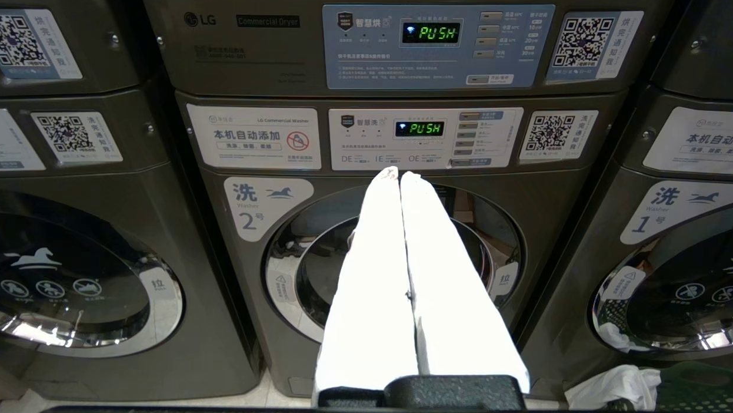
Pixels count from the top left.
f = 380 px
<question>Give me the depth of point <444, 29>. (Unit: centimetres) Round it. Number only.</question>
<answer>48</answer>
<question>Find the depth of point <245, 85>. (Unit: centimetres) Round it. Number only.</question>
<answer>52</answer>
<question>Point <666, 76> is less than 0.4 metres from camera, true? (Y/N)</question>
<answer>N</answer>
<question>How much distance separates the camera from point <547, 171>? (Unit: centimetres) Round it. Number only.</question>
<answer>64</answer>
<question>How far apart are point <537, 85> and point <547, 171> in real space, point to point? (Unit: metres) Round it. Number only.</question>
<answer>0.16</answer>
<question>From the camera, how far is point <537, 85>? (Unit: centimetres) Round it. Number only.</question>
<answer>53</answer>
